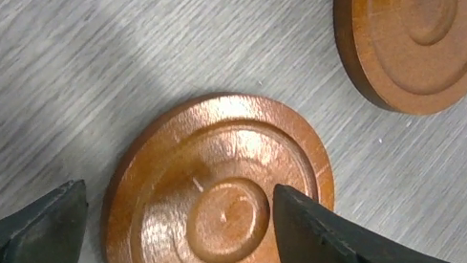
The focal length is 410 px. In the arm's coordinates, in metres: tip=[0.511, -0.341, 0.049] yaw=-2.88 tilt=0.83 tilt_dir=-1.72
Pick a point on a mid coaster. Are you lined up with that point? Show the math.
Mid coaster: at (228, 146)
Where the gripper would land if lowered vertically: (165, 182)
Offset right in the picture ≈ 0.027 m
Offset up in the picture ≈ 0.012 m
Picture right, in the arm's axes = (cos(yaw), sin(yaw)) = (cos(-2.88), sin(-2.88)) = (-0.966, -0.259)
Picture up, in the arm's axes = (-sin(yaw), cos(yaw)) = (0.259, -0.966)
Move = offset right × picture right + offset up × picture up = 0.027 × (-0.966, -0.259) + 0.012 × (0.259, -0.966) = (-0.023, -0.019) m
New position = tip + move = (0.511, -0.341) + (-0.023, -0.019) = (0.488, -0.360) m
Length of the move = √((-0.023)² + (-0.019)²) = 0.030 m
Lined up (within 0.02 m)? 0.030 ≥ 0.02, so no
